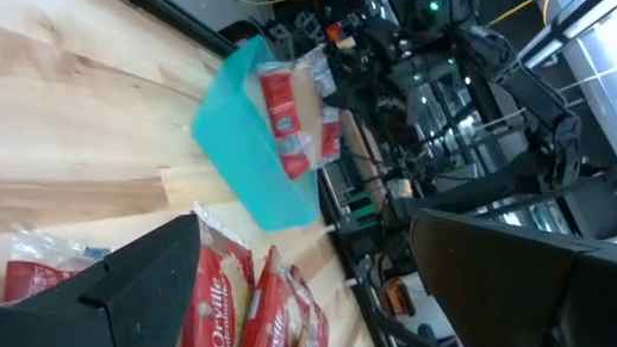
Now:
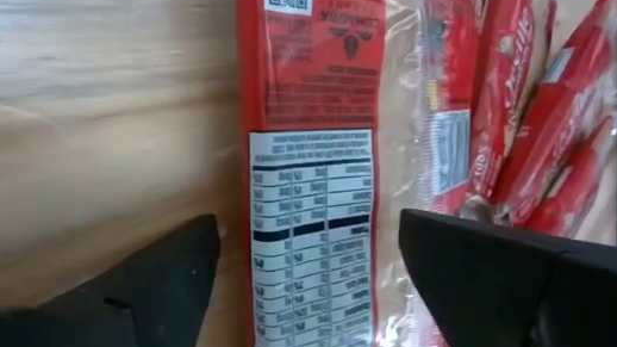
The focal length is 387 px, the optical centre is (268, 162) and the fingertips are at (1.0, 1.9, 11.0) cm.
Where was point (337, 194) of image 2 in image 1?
out of view
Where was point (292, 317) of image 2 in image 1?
out of view
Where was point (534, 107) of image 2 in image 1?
[246, 340]
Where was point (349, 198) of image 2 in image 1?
out of view
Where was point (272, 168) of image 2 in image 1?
out of view
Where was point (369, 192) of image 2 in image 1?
out of view
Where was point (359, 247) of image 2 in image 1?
out of view
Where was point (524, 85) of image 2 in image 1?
[235, 325]
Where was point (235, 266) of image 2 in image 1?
out of view
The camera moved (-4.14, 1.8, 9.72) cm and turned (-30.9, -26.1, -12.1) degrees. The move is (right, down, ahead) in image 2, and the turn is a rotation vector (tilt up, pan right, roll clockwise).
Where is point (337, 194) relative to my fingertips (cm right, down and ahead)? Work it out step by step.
Same point in image 1: out of view, so can't triangulate
Estimated depth ~ 10.6 cm
Right of the camera = (x - centre x) * depth / focal length = (337 - 268) * 10.6 / 387 = 1.9 cm
Down from the camera = (y - centre y) * depth / focal length = (194 - 162) * 10.6 / 387 = 0.9 cm
From the fingertips = (right, down, depth) - fingertips = (1.9, 0.9, 10.6) - (1.0, 1.9, 11.0) = (0.9, -1.0, -0.4) cm
Between the fingers? maybe
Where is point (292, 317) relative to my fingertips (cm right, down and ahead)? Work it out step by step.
Same point in image 1: out of view, so can't triangulate
Estimated depth ~ 10.1 cm
Right of the camera = (x - centre x) * depth / focal length = (292 - 268) * 10.1 / 387 = 0.6 cm
Down from the camera = (y - centre y) * depth / focal length = (317 - 162) * 10.1 / 387 = 4.0 cm
From the fingertips = (right, down, depth) - fingertips = (0.6, 4.0, 10.1) - (1.0, 1.9, 11.0) = (-0.4, 2.1, -0.9) cm
Between the fingers? maybe
